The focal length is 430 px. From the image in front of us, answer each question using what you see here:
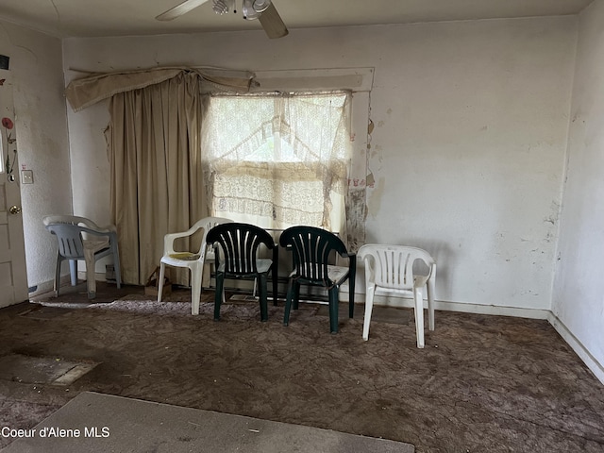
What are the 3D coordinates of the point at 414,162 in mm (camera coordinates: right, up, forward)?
(1004, 567, 3844)

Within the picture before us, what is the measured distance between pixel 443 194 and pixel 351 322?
1.38m

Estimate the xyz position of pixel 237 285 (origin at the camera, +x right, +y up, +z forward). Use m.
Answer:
(-0.66, -0.60, 4.38)

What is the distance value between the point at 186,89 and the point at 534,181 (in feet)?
10.6

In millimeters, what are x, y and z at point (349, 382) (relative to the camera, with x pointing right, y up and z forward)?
(291, -953, 2635)

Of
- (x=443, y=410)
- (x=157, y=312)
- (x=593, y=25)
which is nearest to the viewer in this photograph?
(x=443, y=410)

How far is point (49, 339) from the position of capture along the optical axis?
3186mm

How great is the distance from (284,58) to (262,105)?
47 cm

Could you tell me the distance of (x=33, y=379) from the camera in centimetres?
261

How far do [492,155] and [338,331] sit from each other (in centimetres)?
198

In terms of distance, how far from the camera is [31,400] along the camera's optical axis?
2.39 meters

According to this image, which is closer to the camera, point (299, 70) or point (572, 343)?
point (572, 343)

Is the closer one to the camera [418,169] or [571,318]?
[571,318]

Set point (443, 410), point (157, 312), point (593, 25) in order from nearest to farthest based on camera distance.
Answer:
point (443, 410) → point (593, 25) → point (157, 312)

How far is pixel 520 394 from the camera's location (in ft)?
8.28

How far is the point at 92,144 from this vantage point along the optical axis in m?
4.48

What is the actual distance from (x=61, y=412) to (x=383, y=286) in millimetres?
2181

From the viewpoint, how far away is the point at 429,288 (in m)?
3.37

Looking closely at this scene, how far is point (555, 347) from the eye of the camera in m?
3.16

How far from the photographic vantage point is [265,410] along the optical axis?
7.68 feet

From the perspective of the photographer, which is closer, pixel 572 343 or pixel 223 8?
pixel 223 8

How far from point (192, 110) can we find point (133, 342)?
2165 millimetres

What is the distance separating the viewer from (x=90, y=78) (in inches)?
168
